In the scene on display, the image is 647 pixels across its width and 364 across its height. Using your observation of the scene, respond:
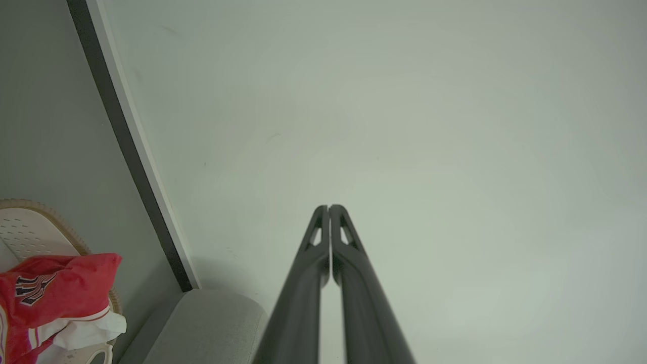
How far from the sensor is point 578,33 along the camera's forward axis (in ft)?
1.44

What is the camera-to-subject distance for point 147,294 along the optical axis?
2.212 feet

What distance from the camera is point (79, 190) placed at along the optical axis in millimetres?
478

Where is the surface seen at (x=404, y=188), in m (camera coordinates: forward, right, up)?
(0.622, 0.203, 0.013)

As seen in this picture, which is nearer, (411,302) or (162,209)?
(162,209)

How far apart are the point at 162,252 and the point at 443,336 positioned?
1.05m

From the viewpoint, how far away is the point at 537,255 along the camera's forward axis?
0.71 m

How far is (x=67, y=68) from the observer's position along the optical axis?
1.451 ft

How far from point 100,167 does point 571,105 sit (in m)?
1.03

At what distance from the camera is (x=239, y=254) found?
752mm

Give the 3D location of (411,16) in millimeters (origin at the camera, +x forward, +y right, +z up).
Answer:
(440, 159, 323)

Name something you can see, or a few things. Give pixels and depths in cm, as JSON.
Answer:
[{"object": "clothing", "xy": [56, 294], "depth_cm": 29.1}]

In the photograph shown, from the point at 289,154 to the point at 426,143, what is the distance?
0.32 m

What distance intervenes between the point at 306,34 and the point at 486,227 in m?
0.66

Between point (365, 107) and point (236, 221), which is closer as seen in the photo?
point (365, 107)

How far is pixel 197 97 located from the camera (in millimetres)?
520

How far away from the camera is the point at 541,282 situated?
0.77 meters

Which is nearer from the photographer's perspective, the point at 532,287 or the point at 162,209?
the point at 162,209
